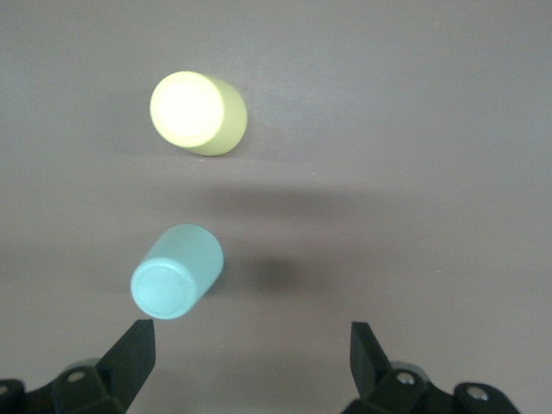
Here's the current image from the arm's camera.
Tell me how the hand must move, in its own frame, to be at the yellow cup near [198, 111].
1.9 in to the left, 4.8 in up, 4.0 in forward
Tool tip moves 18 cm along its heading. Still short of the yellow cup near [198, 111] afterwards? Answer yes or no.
No
